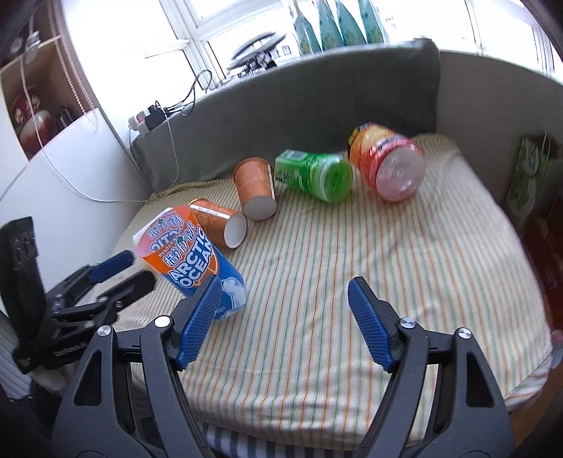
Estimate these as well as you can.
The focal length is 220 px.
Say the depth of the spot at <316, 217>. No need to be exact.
about 0.30 meters
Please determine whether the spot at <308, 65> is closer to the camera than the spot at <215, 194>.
yes
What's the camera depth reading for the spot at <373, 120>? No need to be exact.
about 0.38 meters
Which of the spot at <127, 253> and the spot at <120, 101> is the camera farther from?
the spot at <120, 101>
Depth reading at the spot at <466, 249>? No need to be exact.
about 0.17 meters
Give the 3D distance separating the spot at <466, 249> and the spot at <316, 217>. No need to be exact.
about 0.21 meters
